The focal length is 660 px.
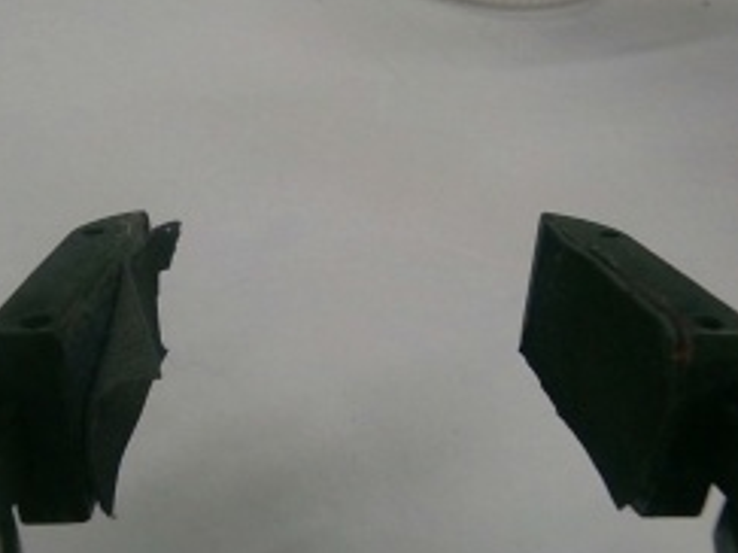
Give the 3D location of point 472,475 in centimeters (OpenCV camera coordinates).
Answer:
(2.4, 4.6, 15.3)

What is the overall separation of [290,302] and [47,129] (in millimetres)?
105

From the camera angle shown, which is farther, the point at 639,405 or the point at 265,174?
the point at 265,174

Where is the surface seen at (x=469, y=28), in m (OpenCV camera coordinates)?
(0.044, -0.112, 0.307)

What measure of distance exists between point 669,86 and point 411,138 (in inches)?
5.31

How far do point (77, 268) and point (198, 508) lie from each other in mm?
71

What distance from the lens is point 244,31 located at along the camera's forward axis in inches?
10.76

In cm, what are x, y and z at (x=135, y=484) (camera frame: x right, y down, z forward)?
(-5.0, 4.5, 13.6)

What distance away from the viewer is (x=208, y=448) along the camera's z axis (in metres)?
0.144

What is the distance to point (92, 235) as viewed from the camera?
3.79 inches

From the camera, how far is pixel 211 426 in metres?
0.149

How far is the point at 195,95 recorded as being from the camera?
0.775 ft

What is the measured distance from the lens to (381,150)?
0.233 metres

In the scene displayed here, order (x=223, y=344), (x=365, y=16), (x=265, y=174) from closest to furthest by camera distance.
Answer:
1. (x=223, y=344)
2. (x=265, y=174)
3. (x=365, y=16)

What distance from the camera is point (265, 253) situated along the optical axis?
189 mm

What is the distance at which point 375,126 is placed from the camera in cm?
24.3

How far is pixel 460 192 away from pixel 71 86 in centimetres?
14.1

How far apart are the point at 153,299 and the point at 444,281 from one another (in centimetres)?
10.8

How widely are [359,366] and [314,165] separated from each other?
0.081m

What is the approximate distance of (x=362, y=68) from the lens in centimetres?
26.9

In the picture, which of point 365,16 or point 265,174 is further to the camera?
point 365,16

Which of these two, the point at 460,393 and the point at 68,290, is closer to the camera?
the point at 68,290

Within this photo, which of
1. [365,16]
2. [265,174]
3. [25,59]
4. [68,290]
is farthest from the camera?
[365,16]
